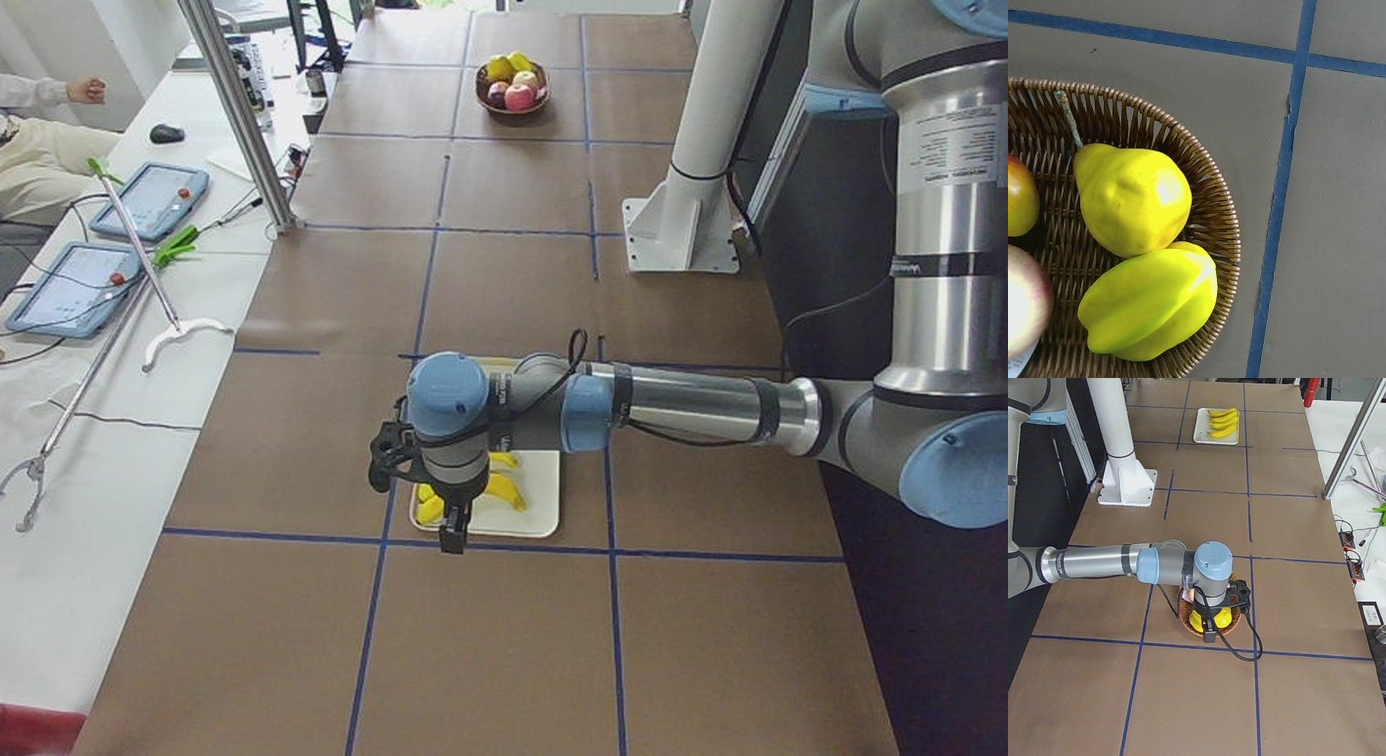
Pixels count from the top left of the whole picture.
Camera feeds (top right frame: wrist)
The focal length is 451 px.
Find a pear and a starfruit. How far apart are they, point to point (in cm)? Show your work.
Pear: pixel (1132, 197), depth ≈ 26.8 cm
Starfruit: pixel (1149, 300), depth ≈ 27.9 cm
Difference across the image ≈ 6.4 cm
Depth difference = 27.9 - 26.8 = 1.1 cm
Straight-line distance = sqrt(difference across the image^2 + depth difference^2) = sqrt(6.4^2 + 1.1^2) = 6.5 cm
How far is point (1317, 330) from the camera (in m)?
0.36
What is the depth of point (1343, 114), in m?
0.35
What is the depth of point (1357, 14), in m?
0.35
